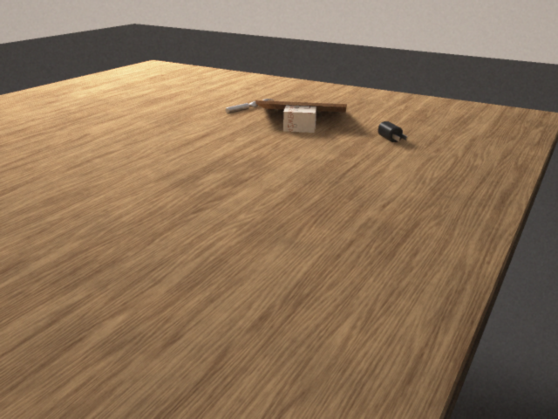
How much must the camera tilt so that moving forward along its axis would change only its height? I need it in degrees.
65°
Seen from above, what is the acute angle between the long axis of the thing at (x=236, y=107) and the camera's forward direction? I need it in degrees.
45°
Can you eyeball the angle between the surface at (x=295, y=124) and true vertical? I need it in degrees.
0°
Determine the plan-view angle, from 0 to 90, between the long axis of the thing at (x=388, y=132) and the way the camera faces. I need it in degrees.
20°
